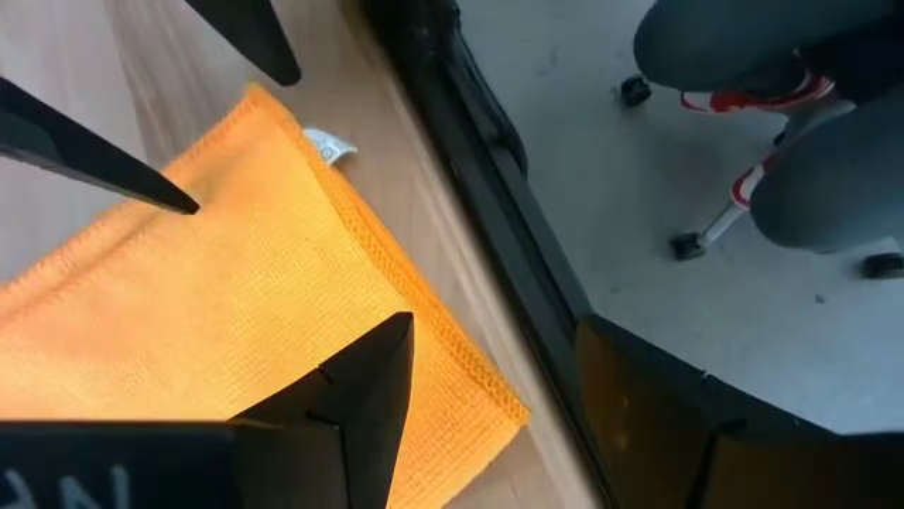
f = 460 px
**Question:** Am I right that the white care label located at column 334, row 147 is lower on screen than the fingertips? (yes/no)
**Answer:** no

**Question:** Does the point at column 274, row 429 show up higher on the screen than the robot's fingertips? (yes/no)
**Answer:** no

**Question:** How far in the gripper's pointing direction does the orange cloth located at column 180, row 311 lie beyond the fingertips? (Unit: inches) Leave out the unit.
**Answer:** 1.8

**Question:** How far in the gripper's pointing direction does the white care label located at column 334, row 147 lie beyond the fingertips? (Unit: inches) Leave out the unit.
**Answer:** 2.9

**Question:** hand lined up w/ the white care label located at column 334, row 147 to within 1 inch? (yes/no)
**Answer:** no

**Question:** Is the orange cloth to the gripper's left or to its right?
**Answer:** left

